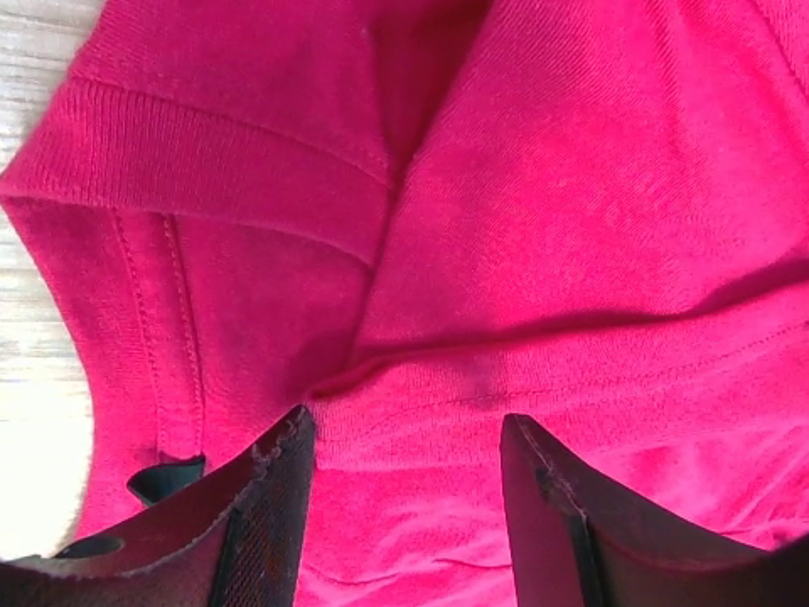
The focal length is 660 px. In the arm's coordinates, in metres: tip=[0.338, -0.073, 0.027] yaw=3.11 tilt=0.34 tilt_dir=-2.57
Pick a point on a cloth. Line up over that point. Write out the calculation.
Cloth: at (617, 186)
Where the gripper would land: (407, 408)
Error right in the image: about 0.045 m
Error up in the image: about 0.048 m
Image right, in the arm's axes = (cos(yaw), sin(yaw)) = (cos(3.11), sin(3.11)) = (-1.000, 0.032)
Image up, in the arm's axes = (-sin(yaw), cos(yaw)) = (-0.032, -1.000)
Move = error right * image right + error up * image up = 0.045 * (-1.000, 0.032) + 0.048 * (-0.032, -1.000) = (-0.047, -0.047) m
New position = tip + move = (0.338, -0.073) + (-0.047, -0.047) = (0.291, -0.120) m
Distance to move = sqrt((-0.047)^2 + (-0.047)^2) = 0.066 m
Lined up to begin with (within 0.02 m)? 0.066 >= 0.02, so no
